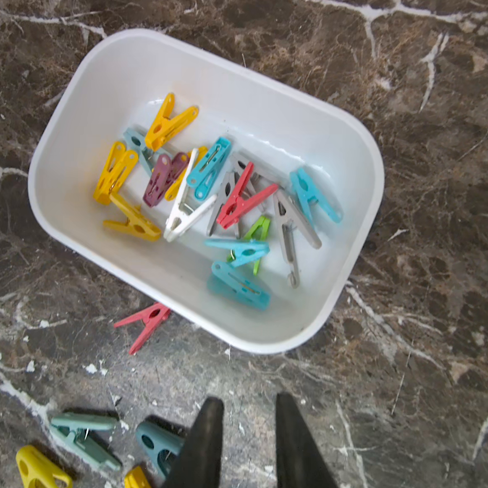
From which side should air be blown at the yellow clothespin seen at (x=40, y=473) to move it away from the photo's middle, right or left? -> right
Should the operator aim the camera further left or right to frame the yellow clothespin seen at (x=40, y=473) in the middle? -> left
